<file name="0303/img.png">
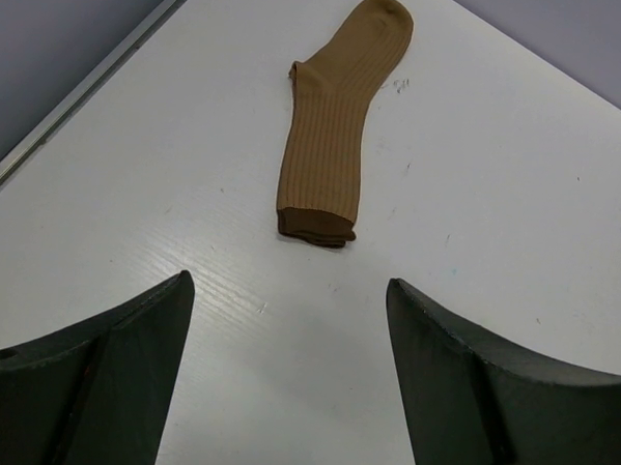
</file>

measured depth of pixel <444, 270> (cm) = 41.1
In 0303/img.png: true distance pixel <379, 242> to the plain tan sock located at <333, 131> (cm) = 12.4
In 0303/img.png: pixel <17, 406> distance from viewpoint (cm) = 5.9
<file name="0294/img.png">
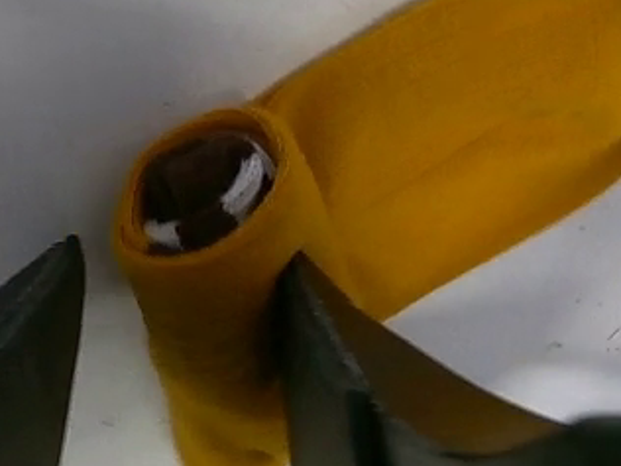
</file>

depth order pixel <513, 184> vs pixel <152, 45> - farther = pixel <513, 184>
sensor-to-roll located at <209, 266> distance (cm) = 13.2
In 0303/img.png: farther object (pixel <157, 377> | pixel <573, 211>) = pixel <573, 211>
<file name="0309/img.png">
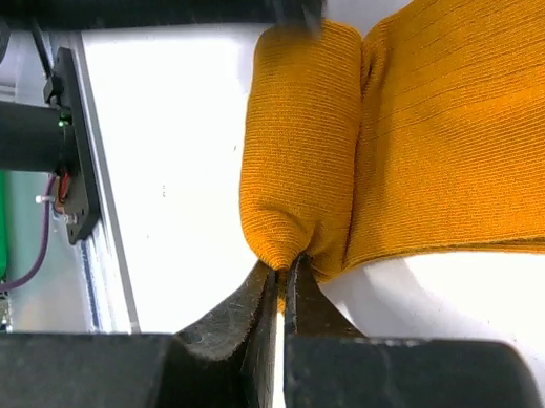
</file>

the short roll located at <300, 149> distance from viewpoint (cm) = 12.9
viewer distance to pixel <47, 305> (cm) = 53.1
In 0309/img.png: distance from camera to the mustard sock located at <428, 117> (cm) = 12.3
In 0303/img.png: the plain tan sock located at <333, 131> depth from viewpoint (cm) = 42.2
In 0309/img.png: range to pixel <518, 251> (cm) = 10.5
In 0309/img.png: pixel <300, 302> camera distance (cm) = 9.5
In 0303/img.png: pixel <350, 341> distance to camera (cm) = 36.7
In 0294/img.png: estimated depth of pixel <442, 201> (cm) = 18.6
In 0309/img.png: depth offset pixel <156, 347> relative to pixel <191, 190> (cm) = -21.3
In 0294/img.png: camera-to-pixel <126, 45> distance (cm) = 13.2
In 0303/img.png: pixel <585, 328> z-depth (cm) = 42.9
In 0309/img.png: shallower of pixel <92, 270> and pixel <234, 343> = pixel <234, 343>
